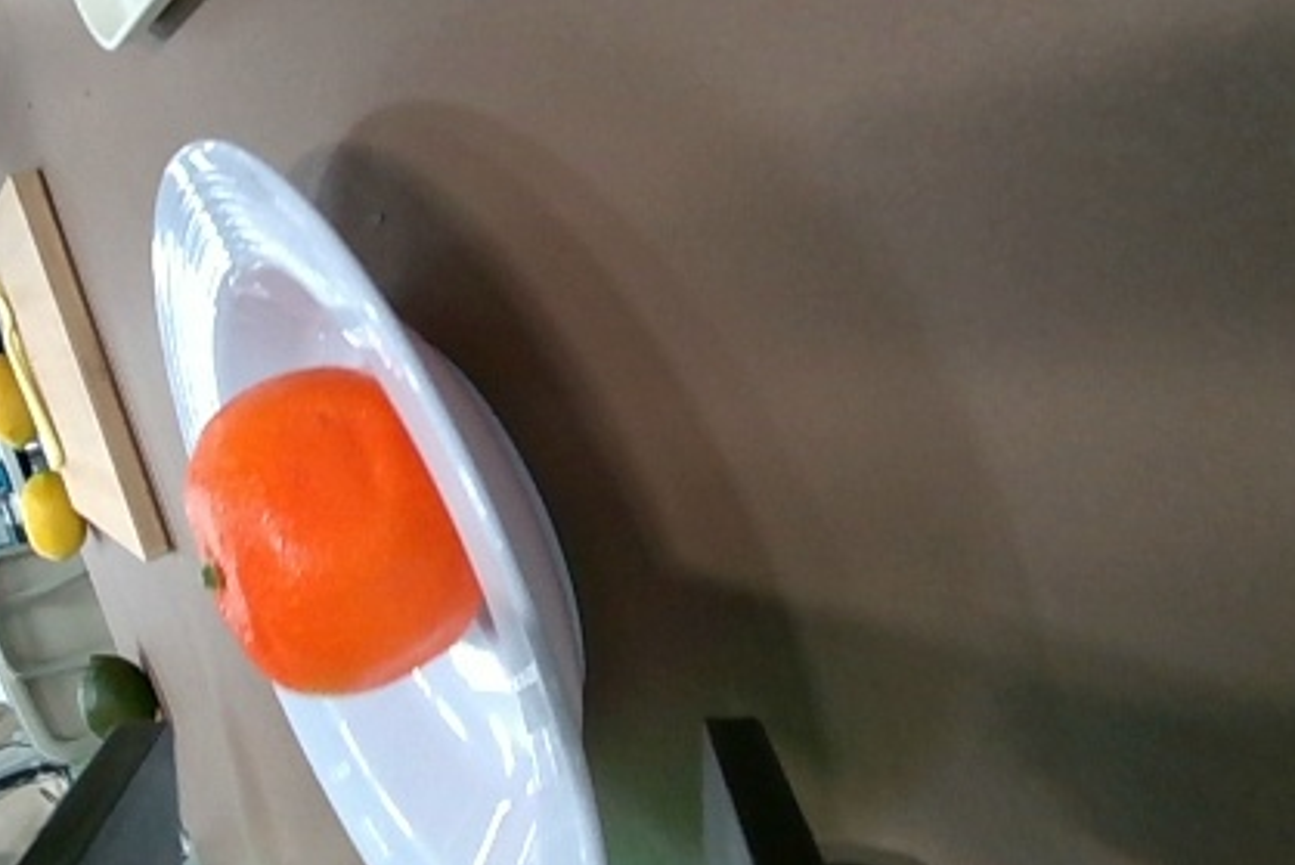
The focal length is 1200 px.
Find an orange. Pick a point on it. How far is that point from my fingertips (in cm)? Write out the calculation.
Where the fingertips would meet: at (439, 761), depth ≈ 16.4 cm
Orange: at (342, 581), depth ≈ 24.2 cm
Ahead = object depth − fingertip depth = 24.2 − 16.4 = 7.8 cm
Right of the fingertips ≈ -2.5 cm
Down from the fingertips ≈ -0.8 cm
Total distance = √(ahead² + right² + down²) = √(7.8² + (-2.5)² + (-0.8)²) = 8.2 cm
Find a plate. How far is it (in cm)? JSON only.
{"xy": [453, 770], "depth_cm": 31.0}
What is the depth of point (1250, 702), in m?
0.123
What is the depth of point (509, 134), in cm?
21.8
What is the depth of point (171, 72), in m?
0.394
